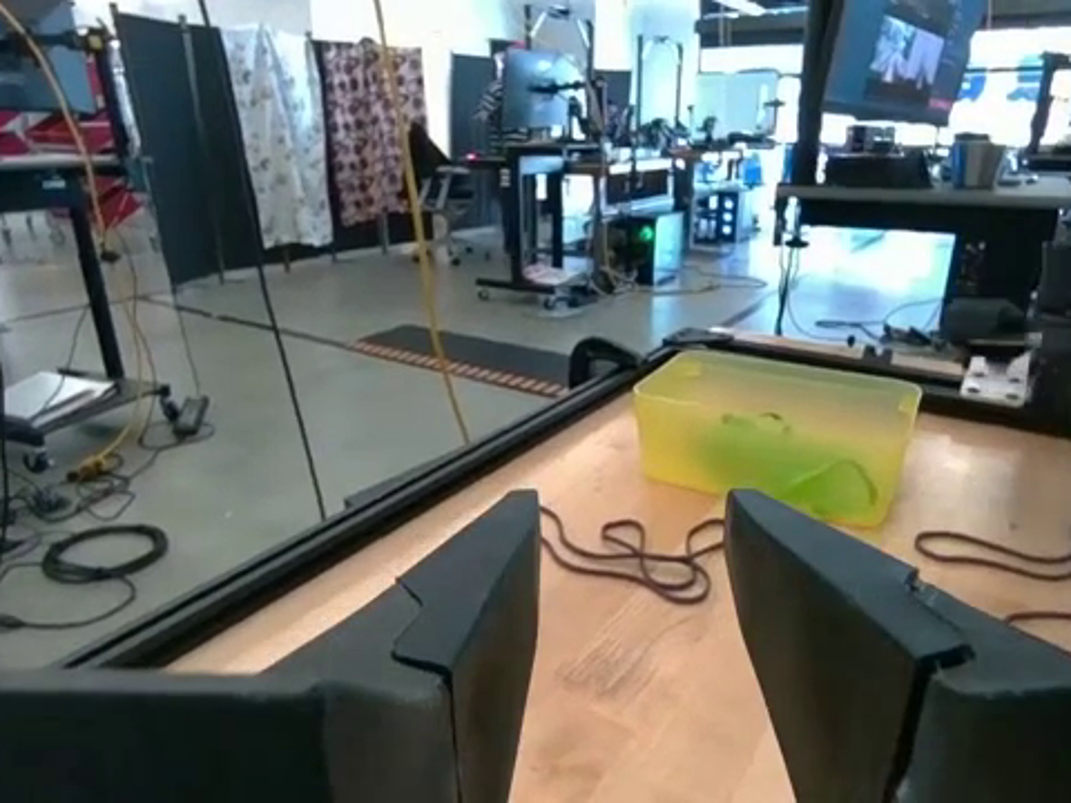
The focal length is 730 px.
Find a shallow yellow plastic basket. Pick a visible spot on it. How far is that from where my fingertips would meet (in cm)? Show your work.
Where the fingertips would meet: pixel (633, 535), depth ≈ 11.0 cm
Shallow yellow plastic basket: pixel (790, 431), depth ≈ 46.5 cm
Ahead = object depth - fingertip depth = 46.5 - 11.0 = 35.5 cm
Right of the fingertips ≈ 13.5 cm
Down from the fingertips ≈ -0.4 cm
Straight-line distance = √(ahead² + right² + down²) = √(35.5² + 13.5² + (-0.4)²) = 38.0 cm
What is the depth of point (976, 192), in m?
1.122
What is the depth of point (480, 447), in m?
0.544
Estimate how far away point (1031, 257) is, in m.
1.126
